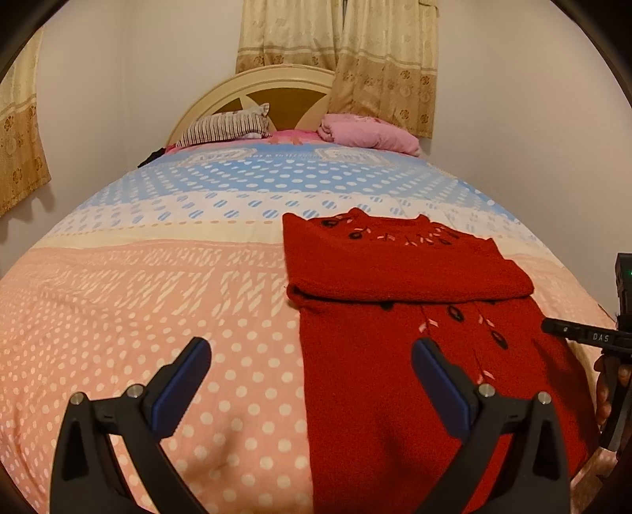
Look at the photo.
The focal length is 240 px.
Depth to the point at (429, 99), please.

Approximately 137.2 centimetres

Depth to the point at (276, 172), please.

Approximately 67.6 centimetres

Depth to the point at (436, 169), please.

Approximately 97.3 centimetres

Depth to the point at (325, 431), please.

Approximately 14.7 centimetres

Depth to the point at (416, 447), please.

Approximately 13.1 centimetres

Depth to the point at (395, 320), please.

Approximately 23.5 centimetres

